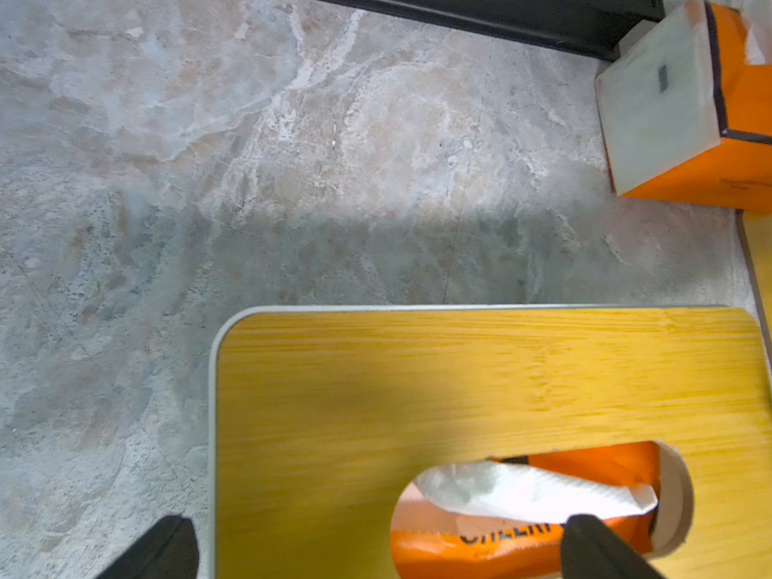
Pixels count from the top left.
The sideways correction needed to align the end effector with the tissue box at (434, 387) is 1.9 centimeters to the right.
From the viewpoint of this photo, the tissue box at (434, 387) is 14.0 centimeters away.
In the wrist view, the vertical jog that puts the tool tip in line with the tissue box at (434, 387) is 0.1 centimeters up.
